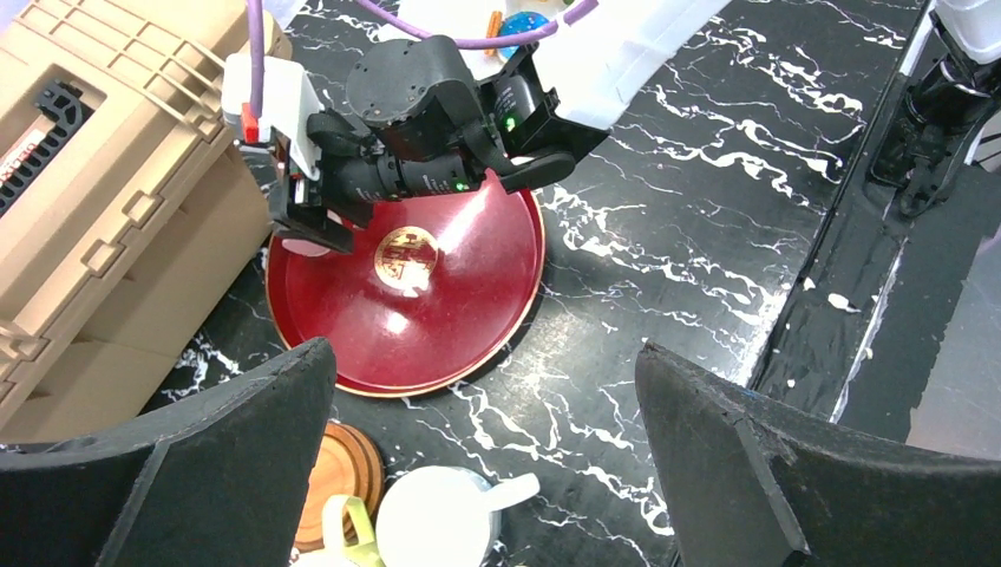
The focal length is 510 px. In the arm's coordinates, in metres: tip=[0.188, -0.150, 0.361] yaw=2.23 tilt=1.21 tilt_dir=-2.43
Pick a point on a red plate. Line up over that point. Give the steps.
Red plate: at (414, 304)
Going straight down, the gripper lands at: (542, 429)
Gap right in the picture ~ -0.129 m
Gap up in the picture ~ 0.126 m
Picture right, in the arm's axes = (cos(yaw), sin(yaw)) = (cos(2.23), sin(2.23)) = (-0.612, 0.790)
Picture up, in the arm's axes = (-sin(yaw), cos(yaw)) = (-0.790, -0.612)
Move = gap right * picture right + gap up * picture up = -0.129 * (-0.612, 0.790) + 0.126 * (-0.790, -0.612) = (-0.021, -0.179) m
New position = tip + move = (0.188, -0.150) + (-0.021, -0.179) = (0.167, -0.329) m
Length of the move = sqrt((-0.021)**2 + (-0.179)**2) = 0.180 m
Lined up before moving (within 0.02 m)? 0.180 >= 0.02, so no
